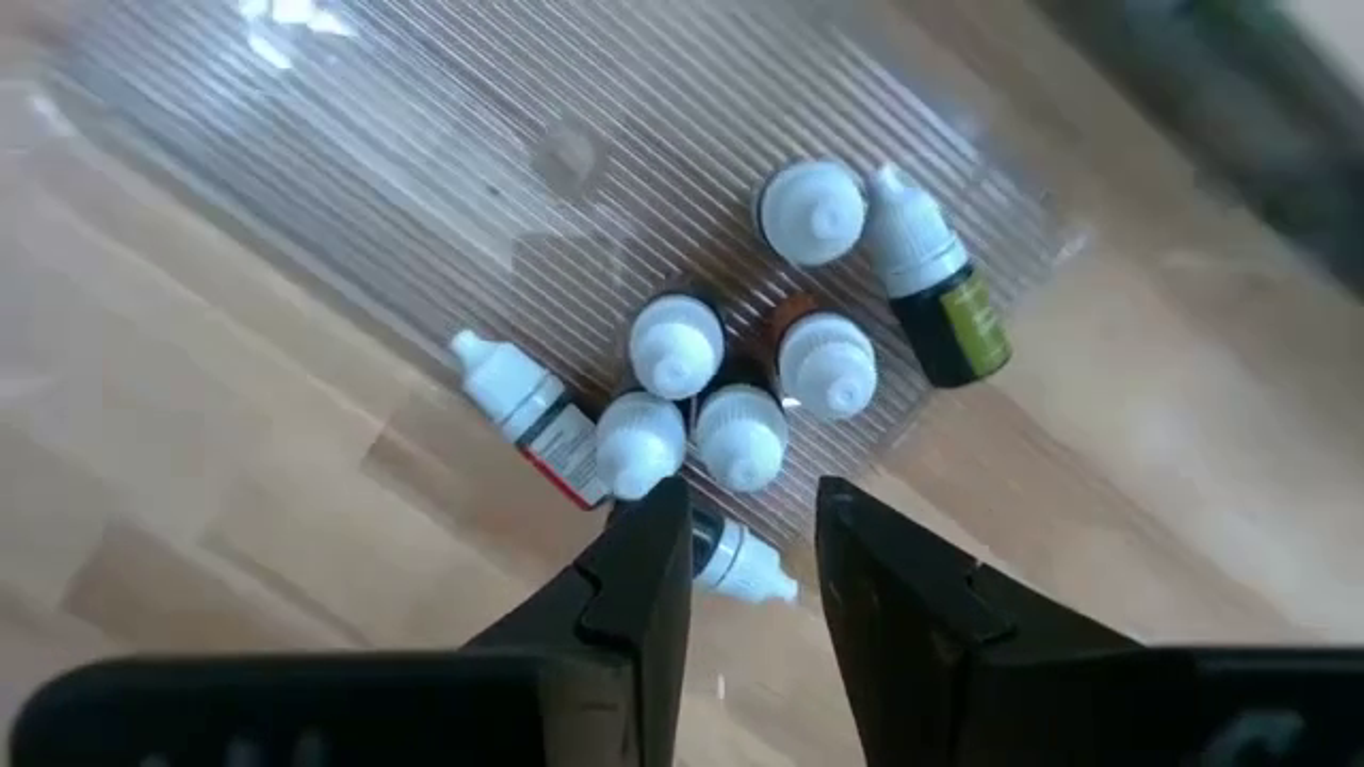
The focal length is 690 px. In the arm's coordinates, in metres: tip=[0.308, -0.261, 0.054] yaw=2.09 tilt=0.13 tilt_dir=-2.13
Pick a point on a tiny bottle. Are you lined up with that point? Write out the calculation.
Tiny bottle: pixel (740, 418)
Going straight down, the gripper lands at: (750, 452)
Offset right in the picture ≈ -0.002 m
Offset up in the picture ≈ 0.006 m
Picture right, in the arm's axes = (cos(yaw), sin(yaw)) = (cos(2.09), sin(2.09)) = (-0.496, 0.868)
Picture up, in the arm's axes = (-sin(yaw), cos(yaw)) = (-0.868, -0.496)
Move = offset right × picture right + offset up × picture up = -0.002 × (-0.496, 0.868) + 0.006 × (-0.868, -0.496) = (-0.004, -0.005) m
Target = tip + move = (0.308, -0.261) + (-0.004, -0.005) = (0.304, -0.266) m
Distance to move = √((-0.004)² + (-0.005)²) = 0.006 m
Lined up (within 0.02 m)? 0.006 < 0.02, so yes
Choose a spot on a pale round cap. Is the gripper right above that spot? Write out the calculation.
Pale round cap: pixel (678, 331)
Going straight down, the gripper lands at: (750, 452)
Offset right in the picture ≈ -0.013 m
Offset up in the picture ≈ 0.024 m
Picture right, in the arm's axes = (cos(yaw), sin(yaw)) = (cos(2.09), sin(2.09)) = (-0.496, 0.868)
Picture up, in the arm's axes = (-sin(yaw), cos(yaw)) = (-0.868, -0.496)
Move = offset right × picture right + offset up × picture up = -0.013 × (-0.496, 0.868) + 0.024 × (-0.868, -0.496) = (-0.014, -0.023) m
Target = tip + move = (0.308, -0.261) + (-0.014, -0.023) = (0.294, -0.284) m
Distance to move = √((-0.014)² + (-0.023)²) = 0.027 m
Lined up (within 0.02 m)? 0.027 ≥ 0.02, so no
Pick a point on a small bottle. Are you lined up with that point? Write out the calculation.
Small bottle: pixel (518, 393)
Going straight down, the gripper lands at: (750, 452)
Offset right in the picture ≈ -0.049 m
Offset up in the picture ≈ 0.006 m
Picture right, in the arm's axes = (cos(yaw), sin(yaw)) = (cos(2.09), sin(2.09)) = (-0.496, 0.868)
Picture up, in the arm's axes = (-sin(yaw), cos(yaw)) = (-0.868, -0.496)
Move = offset right × picture right + offset up × picture up = -0.049 × (-0.496, 0.868) + 0.006 × (-0.868, -0.496) = (0.019, -0.046) m
Target = tip + move = (0.308, -0.261) + (0.019, -0.046) = (0.327, -0.307) m
Distance to move = √(0.019² + (-0.046)²) = 0.050 m
Lined up (within 0.02 m)? 0.050 ≥ 0.02, so no
